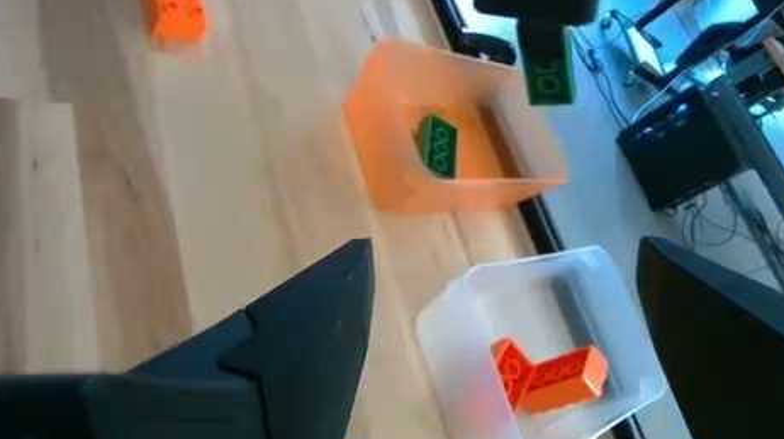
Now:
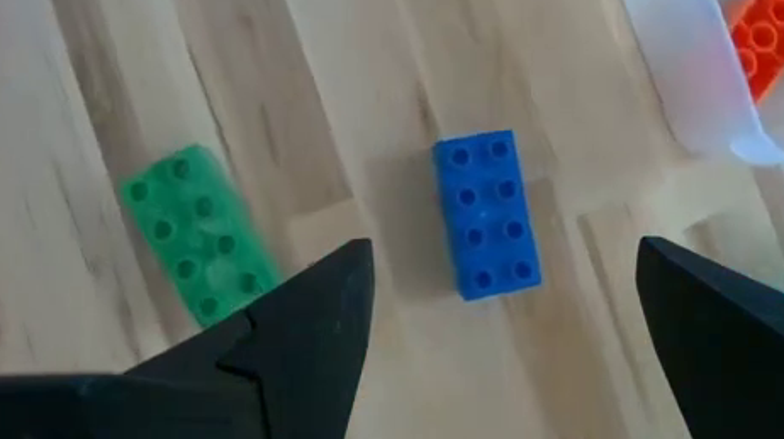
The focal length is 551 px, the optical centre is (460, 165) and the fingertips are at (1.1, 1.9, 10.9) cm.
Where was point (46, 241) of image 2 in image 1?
out of view
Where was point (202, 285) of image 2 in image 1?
out of view
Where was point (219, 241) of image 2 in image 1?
out of view
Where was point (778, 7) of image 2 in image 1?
[510, 366]
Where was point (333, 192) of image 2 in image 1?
out of view
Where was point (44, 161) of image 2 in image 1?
out of view
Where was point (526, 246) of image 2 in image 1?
out of view
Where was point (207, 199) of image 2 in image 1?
out of view
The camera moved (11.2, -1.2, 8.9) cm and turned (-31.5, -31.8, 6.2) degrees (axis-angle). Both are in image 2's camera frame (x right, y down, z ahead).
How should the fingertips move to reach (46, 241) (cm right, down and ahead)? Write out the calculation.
Same point in image 1: out of view, so can't triangulate
Depth by eye ~ 20.9 cm
Right of the camera ~ -16.0 cm
Down from the camera ~ 3.0 cm
Offset = (right, down, depth) - fingertips = (-16.0, 3.0, 20.9) - (1.1, 1.9, 10.9) = (-17.1, 1.1, 10.0) cm
Would the fingertips close on that exact spot? no
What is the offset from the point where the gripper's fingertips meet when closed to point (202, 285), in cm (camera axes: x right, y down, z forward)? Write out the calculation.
Same point in image 1: out of view, so can't triangulate
Depth by eye ~ 20.0 cm
Right of the camera = (x - centre x) * depth / focal length = (202 - 460) * 20.0 / 551 = -9.4 cm
Down from the camera = (y - centre y) * depth / focal length = (285 - 165) * 20.0 / 551 = 4.4 cm
Offset = (right, down, depth) - fingertips = (-9.4, 4.4, 20.0) - (1.1, 1.9, 10.9) = (-10.5, 2.5, 9.1) cm
Would the fingertips close on that exact spot? no
